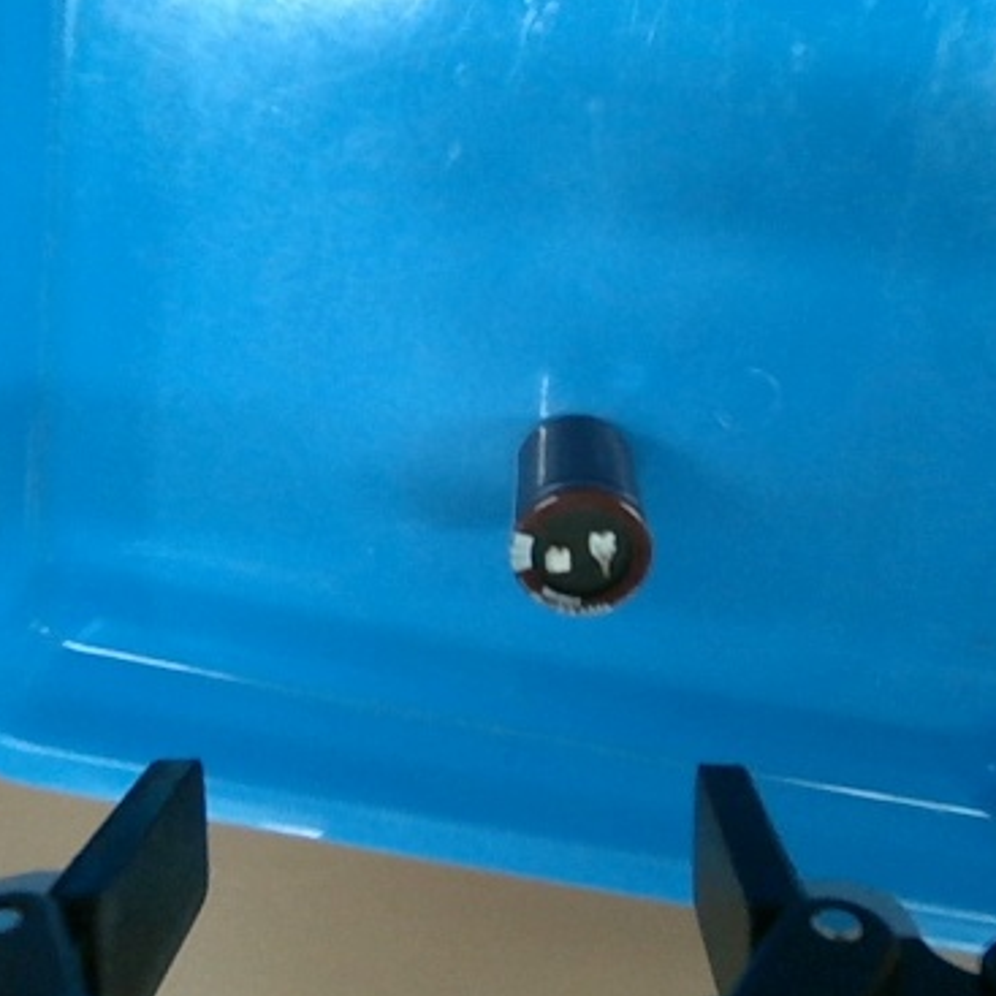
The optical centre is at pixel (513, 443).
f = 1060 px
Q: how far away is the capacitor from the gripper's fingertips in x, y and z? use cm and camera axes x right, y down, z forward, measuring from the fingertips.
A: (2.4, -4.2, 5.8)
